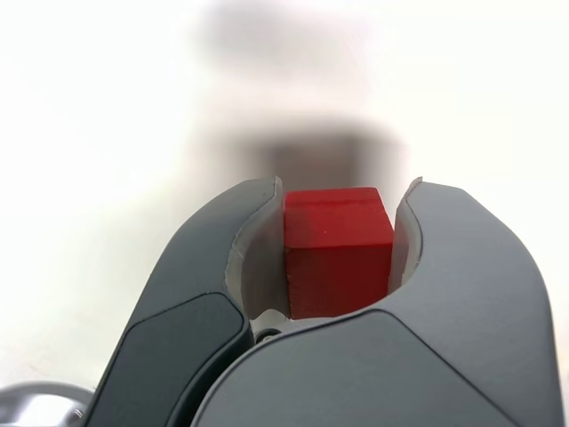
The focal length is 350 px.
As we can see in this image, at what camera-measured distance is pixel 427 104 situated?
18.8 centimetres

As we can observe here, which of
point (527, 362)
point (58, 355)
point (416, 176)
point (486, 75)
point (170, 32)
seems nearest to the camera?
point (527, 362)

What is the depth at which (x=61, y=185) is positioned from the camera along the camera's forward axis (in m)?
0.196

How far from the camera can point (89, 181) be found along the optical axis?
196mm

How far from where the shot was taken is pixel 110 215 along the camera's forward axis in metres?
0.209

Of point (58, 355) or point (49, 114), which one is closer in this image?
point (49, 114)

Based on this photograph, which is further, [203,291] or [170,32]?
[170,32]

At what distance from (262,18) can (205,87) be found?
0.042 m

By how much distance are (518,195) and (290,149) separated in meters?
0.155

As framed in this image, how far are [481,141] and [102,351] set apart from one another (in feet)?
1.018

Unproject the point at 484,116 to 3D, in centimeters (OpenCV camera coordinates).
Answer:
(11.4, -5.5, 19.4)

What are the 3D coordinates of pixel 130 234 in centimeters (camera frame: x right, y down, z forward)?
(-9.5, 1.3, 21.7)

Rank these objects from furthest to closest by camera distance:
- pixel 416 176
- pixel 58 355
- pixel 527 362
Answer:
1. pixel 58 355
2. pixel 416 176
3. pixel 527 362

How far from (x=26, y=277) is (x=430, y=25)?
284mm

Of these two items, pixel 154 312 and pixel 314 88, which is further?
pixel 314 88

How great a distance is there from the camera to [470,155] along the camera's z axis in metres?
0.206

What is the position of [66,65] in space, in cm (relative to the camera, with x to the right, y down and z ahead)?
(-10.2, -7.0, 16.3)

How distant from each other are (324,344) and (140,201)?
174mm

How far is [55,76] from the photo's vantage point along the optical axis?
0.542 ft

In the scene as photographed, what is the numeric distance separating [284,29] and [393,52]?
5.6cm

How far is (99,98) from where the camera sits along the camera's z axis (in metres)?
0.172

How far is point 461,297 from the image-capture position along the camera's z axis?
0.066 m

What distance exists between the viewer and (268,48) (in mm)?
167
